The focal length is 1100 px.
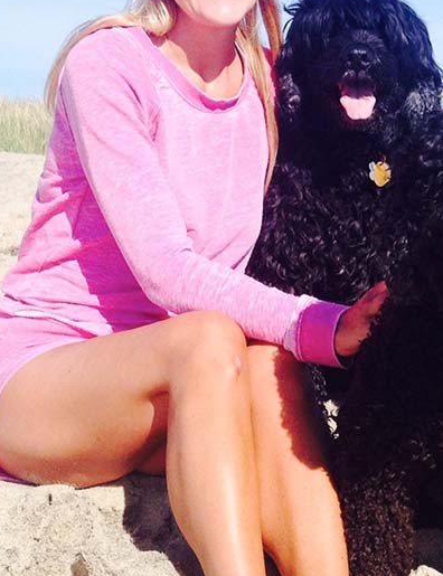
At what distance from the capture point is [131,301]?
11.3 ft

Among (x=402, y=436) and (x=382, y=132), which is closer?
(x=402, y=436)

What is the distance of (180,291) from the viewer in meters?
3.04

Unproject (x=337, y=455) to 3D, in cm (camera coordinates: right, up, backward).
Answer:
(31, -45, -294)

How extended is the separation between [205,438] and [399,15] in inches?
87.8

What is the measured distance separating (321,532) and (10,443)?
1.03 metres

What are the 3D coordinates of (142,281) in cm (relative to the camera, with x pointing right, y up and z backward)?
(-22, 2, -309)

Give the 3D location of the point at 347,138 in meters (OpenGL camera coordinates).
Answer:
(0.47, 0.55, -4.05)

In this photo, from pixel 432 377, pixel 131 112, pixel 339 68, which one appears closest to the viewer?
pixel 432 377

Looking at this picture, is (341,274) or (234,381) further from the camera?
(341,274)

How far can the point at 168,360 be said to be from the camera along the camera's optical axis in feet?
9.53

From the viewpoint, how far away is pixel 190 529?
9.10ft

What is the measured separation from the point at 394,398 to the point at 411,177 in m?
0.56

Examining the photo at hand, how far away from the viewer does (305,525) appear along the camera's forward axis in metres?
2.82

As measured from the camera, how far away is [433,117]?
2.66 metres

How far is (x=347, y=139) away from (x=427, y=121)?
1.40 metres

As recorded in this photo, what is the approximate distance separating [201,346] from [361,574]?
28.6 inches

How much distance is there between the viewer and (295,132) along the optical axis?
4069 millimetres

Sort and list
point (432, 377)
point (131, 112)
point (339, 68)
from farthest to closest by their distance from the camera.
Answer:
point (339, 68), point (131, 112), point (432, 377)

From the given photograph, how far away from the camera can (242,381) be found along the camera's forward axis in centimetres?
285

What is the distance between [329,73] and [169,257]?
4.22 feet

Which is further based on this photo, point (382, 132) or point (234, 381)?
point (382, 132)

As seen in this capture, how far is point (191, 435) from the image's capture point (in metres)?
2.78
